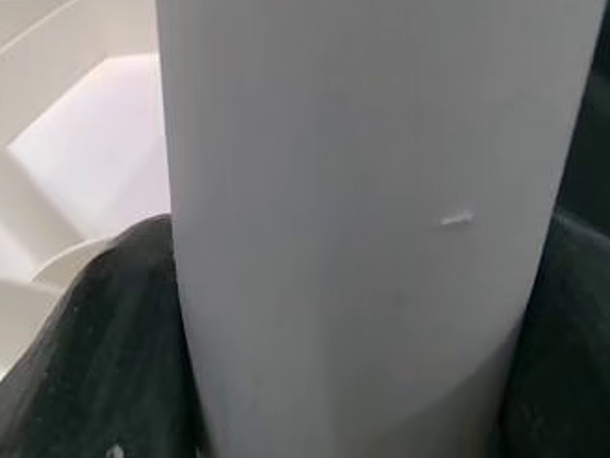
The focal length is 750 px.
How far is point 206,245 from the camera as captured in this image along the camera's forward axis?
62 mm

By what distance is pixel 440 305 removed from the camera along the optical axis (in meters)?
0.062

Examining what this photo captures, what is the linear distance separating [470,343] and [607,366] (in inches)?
0.42

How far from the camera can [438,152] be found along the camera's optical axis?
0.056 meters

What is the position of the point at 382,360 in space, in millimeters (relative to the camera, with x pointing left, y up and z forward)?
(-6, -11, 64)

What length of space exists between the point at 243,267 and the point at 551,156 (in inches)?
1.04

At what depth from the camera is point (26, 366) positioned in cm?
6.6

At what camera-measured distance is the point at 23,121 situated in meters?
0.230

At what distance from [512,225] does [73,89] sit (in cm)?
21.7

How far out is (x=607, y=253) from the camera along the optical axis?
0.070 m

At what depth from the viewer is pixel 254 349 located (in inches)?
2.55

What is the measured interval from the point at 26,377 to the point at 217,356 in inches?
0.64

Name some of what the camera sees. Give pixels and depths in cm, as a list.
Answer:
- leg [362, 91]: 5.3 cm

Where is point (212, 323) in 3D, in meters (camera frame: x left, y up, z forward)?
(0.008, -0.008, 0.066)

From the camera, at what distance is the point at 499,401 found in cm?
7.5
